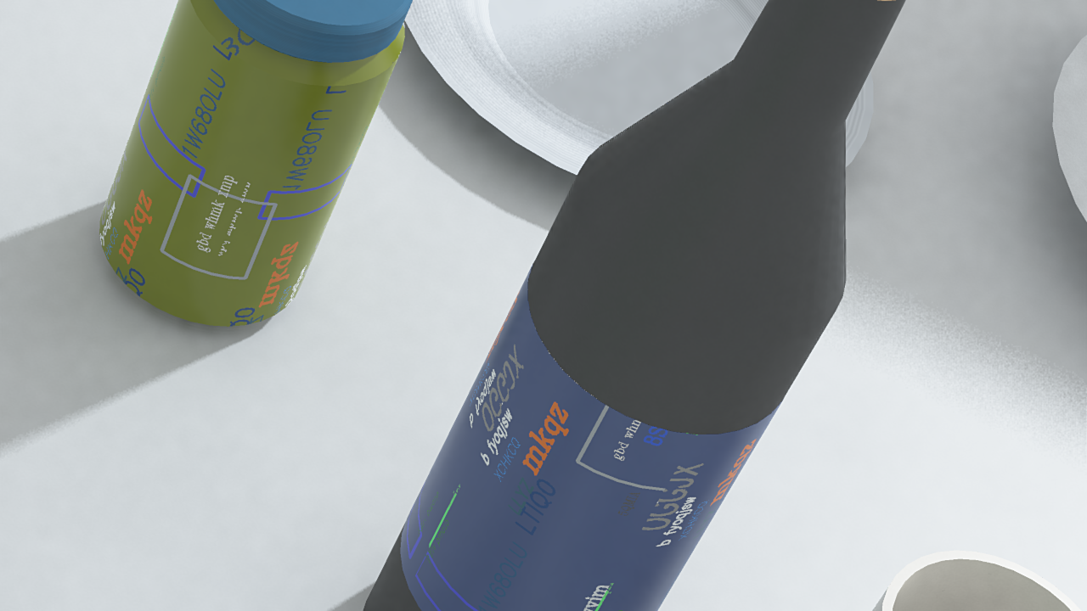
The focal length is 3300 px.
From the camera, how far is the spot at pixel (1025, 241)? Around 120.5 centimetres
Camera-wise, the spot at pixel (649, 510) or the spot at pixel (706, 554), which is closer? The spot at pixel (649, 510)
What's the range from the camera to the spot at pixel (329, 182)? Around 99.8 centimetres
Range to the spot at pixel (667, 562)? Around 90.5 centimetres
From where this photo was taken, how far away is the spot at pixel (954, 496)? Around 110.0 centimetres
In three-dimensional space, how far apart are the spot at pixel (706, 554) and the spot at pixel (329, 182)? Around 17.0 centimetres
